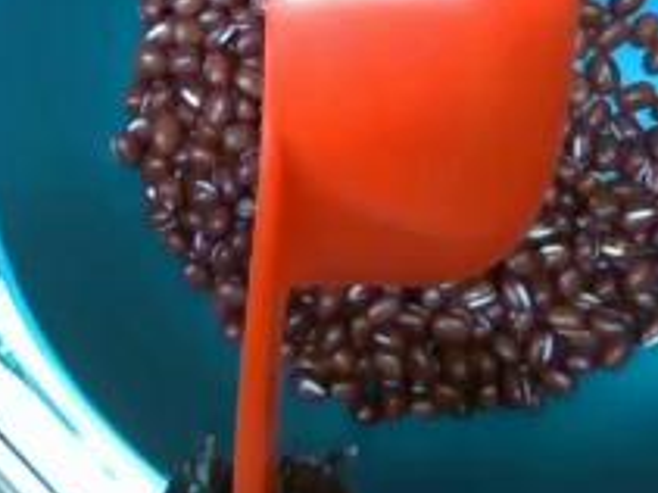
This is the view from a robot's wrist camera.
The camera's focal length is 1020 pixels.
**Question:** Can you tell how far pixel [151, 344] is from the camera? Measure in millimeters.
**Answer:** Around 182 mm.

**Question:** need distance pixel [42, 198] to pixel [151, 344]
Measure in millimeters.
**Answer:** Around 33 mm.

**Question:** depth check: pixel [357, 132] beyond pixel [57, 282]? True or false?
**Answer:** False.

